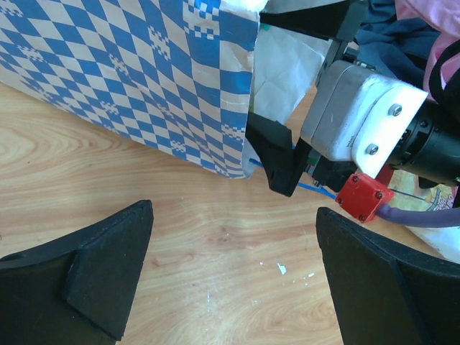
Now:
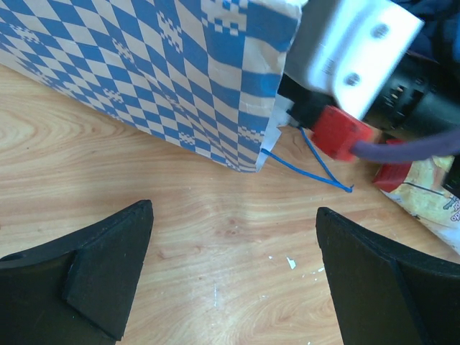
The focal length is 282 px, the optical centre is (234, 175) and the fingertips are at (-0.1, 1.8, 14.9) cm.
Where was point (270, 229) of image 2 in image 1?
[261, 236]
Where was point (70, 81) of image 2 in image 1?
[70, 96]
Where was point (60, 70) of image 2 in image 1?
[60, 86]
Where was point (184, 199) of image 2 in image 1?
[177, 208]
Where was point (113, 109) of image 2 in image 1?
[109, 121]
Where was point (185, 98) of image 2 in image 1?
[174, 104]
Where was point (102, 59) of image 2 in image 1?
[99, 73]
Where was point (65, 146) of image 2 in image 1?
[64, 160]
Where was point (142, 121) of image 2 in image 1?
[136, 131]
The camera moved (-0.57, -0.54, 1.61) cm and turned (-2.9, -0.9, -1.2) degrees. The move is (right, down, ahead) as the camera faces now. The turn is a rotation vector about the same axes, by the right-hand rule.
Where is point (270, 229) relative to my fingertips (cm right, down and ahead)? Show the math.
In image 1: (261, 236)
Lens distortion: small
Corrected for the turn = (261, 236) rotated by (2.9, 0.9, 1.2) degrees = (264, 222)
Shift in y = 222 - 229 = -7 px, too small to triangulate
Estimated depth ≈ 31.1 cm
Right of the camera = (x - centre x) × depth / focal length = (270 - 234) × 31.1 / 282 = 4.0 cm
Down from the camera = (y - centre y) × depth / focal length = (229 - 175) × 31.1 / 282 = 6.0 cm
Offset = (right, down, depth) - fingertips = (4.0, 6.0, 31.1) - (-0.1, 1.8, 14.9) = (4.1, 4.2, 16.2) cm
Would the fingertips close on that exact spot? no
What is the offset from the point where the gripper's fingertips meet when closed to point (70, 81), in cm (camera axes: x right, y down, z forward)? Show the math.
In image 1: (70, 96)
Lens distortion: small
Corrected for the turn = (70, 96) rotated by (2.9, 0.9, 1.2) degrees = (75, 78)
Shift in x = 75 - 70 = 5 px, too small to triangulate
Estimated depth ≈ 18.8 cm
Right of the camera ≈ -11.1 cm
Down from the camera ≈ -6.3 cm
Offset = (right, down, depth) - fingertips = (-11.1, -6.3, 18.8) - (-0.1, 1.8, 14.9) = (-11.0, -8.1, 3.9) cm
Would the fingertips close on that exact spot? no
